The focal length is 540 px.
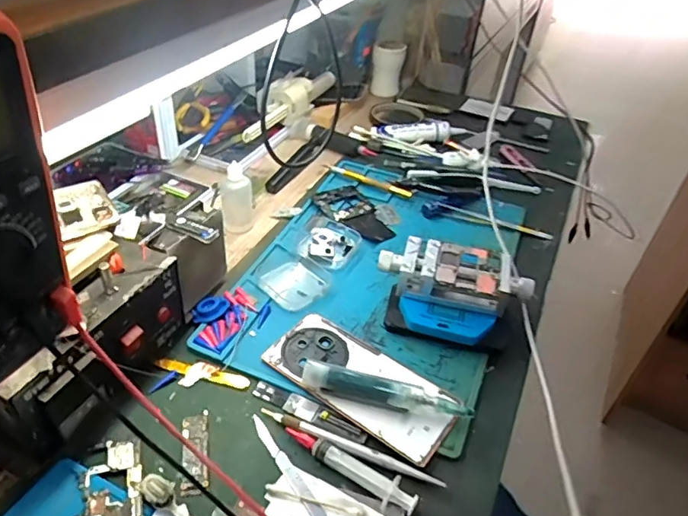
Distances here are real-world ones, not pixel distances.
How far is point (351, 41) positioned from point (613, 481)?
117.6 centimetres

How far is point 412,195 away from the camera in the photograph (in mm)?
684

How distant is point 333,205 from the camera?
658 mm

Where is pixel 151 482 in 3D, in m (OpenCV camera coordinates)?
(-0.133, 0.155, 0.363)

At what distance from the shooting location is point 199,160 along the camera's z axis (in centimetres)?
72.0

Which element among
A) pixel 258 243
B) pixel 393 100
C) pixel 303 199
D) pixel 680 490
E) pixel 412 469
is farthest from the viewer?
pixel 680 490

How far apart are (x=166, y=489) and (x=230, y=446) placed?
0.195 feet

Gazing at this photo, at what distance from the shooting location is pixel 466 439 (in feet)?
1.408

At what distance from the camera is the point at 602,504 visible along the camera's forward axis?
52.24 inches

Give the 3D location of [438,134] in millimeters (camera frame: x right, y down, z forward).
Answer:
(139, -183, 810)

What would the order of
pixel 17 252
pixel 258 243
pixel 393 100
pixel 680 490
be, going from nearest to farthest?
pixel 17 252, pixel 258 243, pixel 393 100, pixel 680 490

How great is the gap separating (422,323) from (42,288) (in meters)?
0.318

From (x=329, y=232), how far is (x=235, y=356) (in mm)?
196

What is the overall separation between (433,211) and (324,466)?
0.353 m

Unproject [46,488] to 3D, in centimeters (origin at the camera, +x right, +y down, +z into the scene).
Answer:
(-20.4, 15.8, 35.4)

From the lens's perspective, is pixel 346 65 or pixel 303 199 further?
pixel 346 65

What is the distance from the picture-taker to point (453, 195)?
0.677 metres

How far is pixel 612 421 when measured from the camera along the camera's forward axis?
1.380m

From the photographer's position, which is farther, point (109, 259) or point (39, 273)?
point (109, 259)

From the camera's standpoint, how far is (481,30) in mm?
1519

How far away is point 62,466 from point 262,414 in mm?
150

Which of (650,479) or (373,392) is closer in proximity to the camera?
(373,392)

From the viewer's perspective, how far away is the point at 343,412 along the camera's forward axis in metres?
0.434
